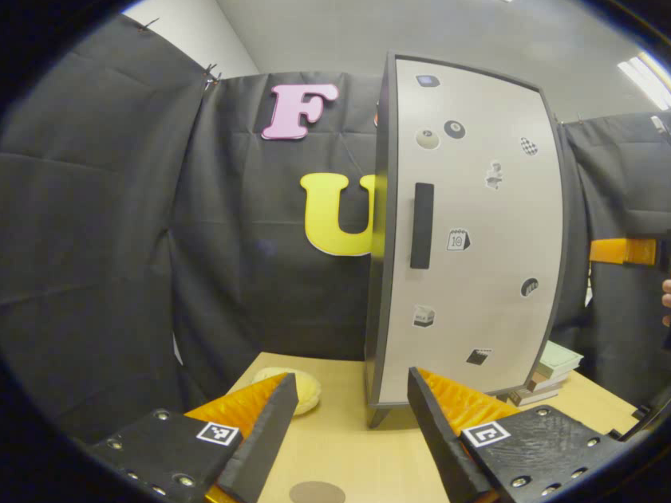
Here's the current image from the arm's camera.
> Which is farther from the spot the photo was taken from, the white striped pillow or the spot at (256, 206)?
I'd need a view that shows the white striped pillow, and this one doesn't.
